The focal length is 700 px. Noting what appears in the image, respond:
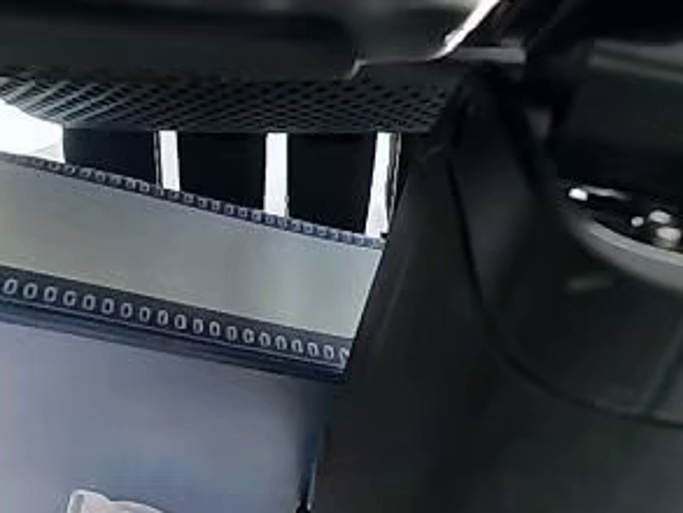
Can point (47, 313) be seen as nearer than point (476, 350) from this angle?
No

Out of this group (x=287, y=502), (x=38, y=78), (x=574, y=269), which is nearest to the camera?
(x=574, y=269)

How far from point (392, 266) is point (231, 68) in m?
0.024

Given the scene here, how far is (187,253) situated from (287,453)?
1.28 inches

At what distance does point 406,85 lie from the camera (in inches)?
3.14

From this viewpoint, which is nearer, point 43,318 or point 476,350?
point 476,350

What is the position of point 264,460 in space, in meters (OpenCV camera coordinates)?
(-0.011, 0.030, 0.103)

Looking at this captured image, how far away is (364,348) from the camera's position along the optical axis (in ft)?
0.243

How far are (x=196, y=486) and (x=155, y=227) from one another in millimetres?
41

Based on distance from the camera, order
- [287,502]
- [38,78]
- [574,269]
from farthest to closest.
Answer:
[287,502] → [38,78] → [574,269]

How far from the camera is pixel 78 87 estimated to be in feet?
0.256

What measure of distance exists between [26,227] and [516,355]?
74 millimetres

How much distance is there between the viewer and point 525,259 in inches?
2.09

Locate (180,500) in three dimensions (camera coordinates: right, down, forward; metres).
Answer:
(-0.025, 0.039, 0.109)

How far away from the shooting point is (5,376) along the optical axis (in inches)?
3.85

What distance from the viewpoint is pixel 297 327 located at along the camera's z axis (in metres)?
0.097

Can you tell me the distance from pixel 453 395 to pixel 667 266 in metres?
0.020

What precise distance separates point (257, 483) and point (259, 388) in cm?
2.0

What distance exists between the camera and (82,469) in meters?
0.108

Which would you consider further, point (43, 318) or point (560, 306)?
point (43, 318)

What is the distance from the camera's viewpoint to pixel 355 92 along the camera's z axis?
8.2 cm

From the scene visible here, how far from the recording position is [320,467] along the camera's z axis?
8.4 centimetres

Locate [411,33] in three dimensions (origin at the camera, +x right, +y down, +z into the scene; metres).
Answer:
(0.005, -0.017, 0.055)
